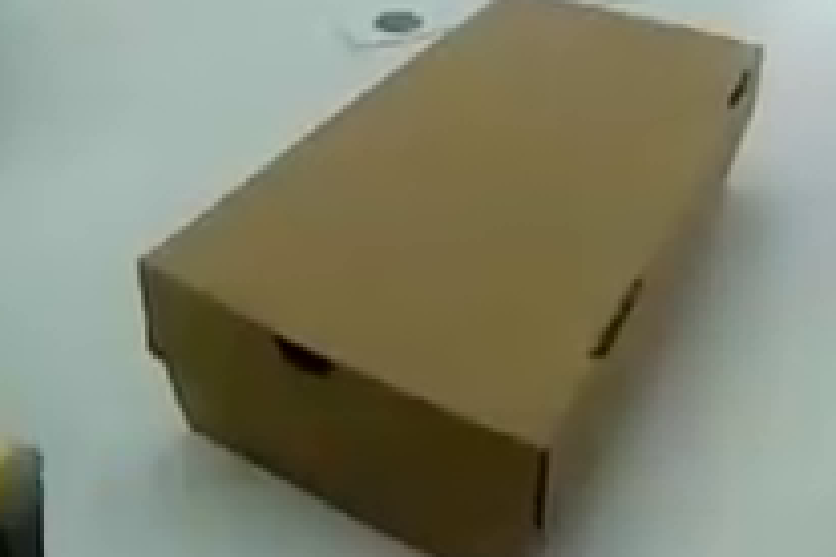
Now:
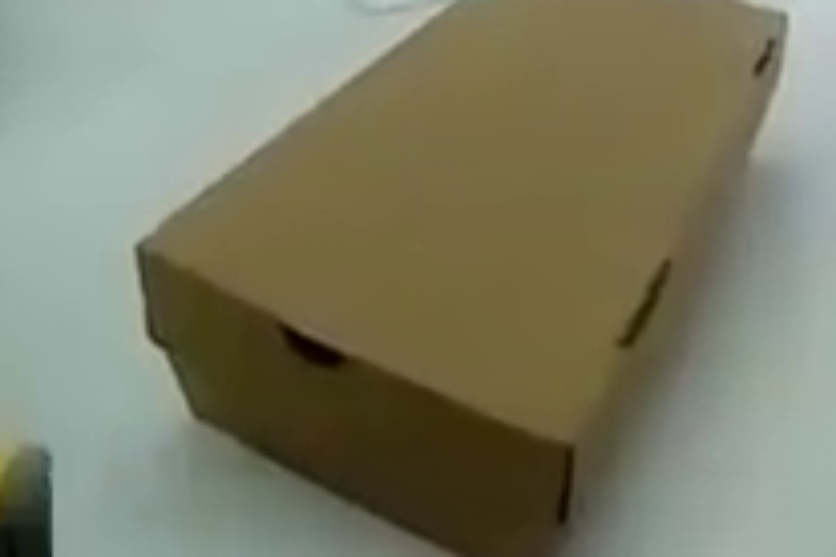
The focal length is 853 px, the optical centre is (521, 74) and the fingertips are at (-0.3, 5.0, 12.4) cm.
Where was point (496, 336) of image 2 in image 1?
[476, 348]
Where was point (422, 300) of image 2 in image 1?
[406, 314]
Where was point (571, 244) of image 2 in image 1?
[548, 264]
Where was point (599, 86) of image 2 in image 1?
[580, 118]
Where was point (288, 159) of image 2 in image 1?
[282, 184]
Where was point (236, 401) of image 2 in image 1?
[229, 411]
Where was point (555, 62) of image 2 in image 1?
[537, 95]
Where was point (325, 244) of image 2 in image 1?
[317, 263]
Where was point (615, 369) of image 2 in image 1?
[586, 379]
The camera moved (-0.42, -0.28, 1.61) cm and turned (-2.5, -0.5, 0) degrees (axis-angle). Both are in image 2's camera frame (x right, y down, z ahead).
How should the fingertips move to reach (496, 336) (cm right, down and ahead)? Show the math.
In image 1: (476, 348)
Lens distortion: too large to triangulate
Estimated depth ~ 23.4 cm
Right of the camera ~ -0.7 cm
Down from the camera ~ 7.4 cm
From the fingertips = (right, down, depth) - fingertips = (-0.7, 7.4, 23.4) - (-0.3, 5.0, 12.4) = (-0.4, 2.4, 11.0) cm
Between the fingers? no
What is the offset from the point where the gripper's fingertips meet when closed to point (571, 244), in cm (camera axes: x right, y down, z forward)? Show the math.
In image 1: (548, 264)
Lens distortion: too large to triangulate
Estimated depth ~ 27.1 cm
Right of the camera = (x - centre x) * depth / focal length = (571 - 521) * 27.1 / 853 = 1.6 cm
Down from the camera = (y - centre y) * depth / focal length = (244 - 74) * 27.1 / 853 = 5.4 cm
From the fingertips = (right, down, depth) - fingertips = (1.6, 5.4, 27.1) - (-0.3, 5.0, 12.4) = (1.9, 0.4, 14.7) cm
Between the fingers? no
